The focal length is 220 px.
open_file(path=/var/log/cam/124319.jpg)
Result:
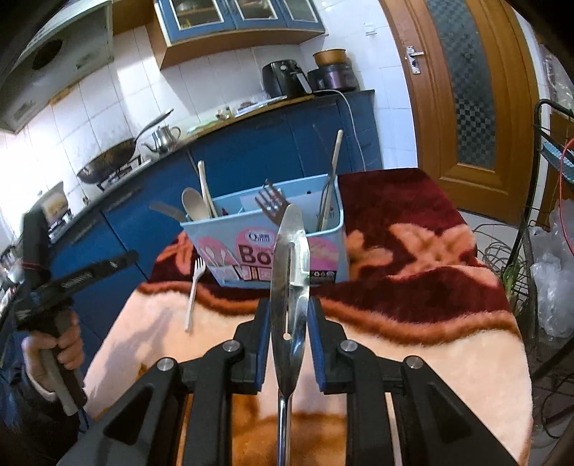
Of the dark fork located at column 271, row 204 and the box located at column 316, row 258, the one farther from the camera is the box.
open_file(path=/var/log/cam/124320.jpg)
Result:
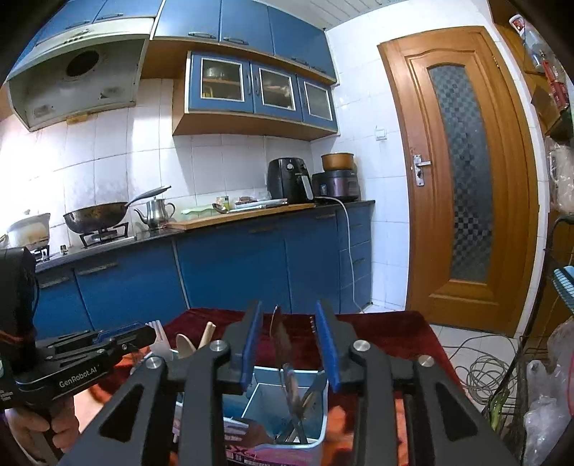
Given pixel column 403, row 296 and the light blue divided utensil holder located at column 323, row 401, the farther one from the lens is pixel column 403, row 296.
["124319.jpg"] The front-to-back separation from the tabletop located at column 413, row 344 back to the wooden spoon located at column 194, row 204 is 11cm.
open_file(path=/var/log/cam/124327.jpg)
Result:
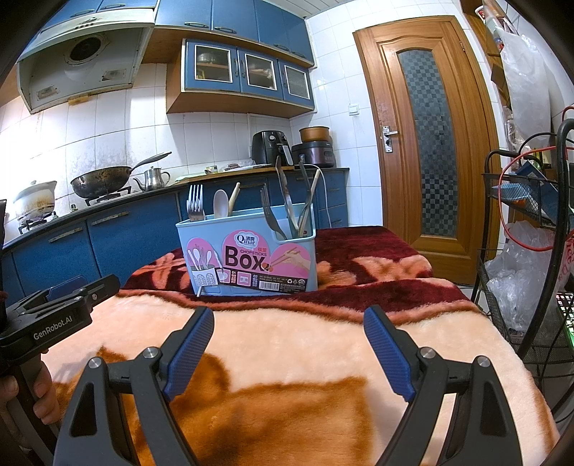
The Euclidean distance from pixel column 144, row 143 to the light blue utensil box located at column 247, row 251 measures 124cm.
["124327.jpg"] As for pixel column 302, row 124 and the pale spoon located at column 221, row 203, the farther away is pixel column 302, row 124.
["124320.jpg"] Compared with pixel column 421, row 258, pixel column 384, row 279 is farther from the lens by 33cm.
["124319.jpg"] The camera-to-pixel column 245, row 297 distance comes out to 27cm.
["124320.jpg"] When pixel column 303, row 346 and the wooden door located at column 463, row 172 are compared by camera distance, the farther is the wooden door located at column 463, row 172.
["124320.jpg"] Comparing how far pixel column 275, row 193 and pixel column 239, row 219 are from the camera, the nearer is pixel column 239, row 219.
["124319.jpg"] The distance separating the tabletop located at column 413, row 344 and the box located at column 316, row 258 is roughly 13cm.
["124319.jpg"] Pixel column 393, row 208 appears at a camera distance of 32cm.
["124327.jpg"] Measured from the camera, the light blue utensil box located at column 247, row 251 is 27cm away.
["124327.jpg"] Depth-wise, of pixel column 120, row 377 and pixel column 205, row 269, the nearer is pixel column 120, row 377.
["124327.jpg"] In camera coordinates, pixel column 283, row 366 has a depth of 16cm.
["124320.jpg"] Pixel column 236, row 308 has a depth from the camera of 85cm.
